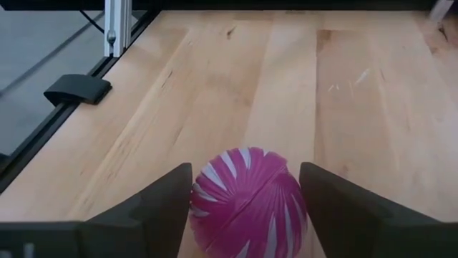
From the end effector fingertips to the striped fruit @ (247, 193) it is 0.8 inches.
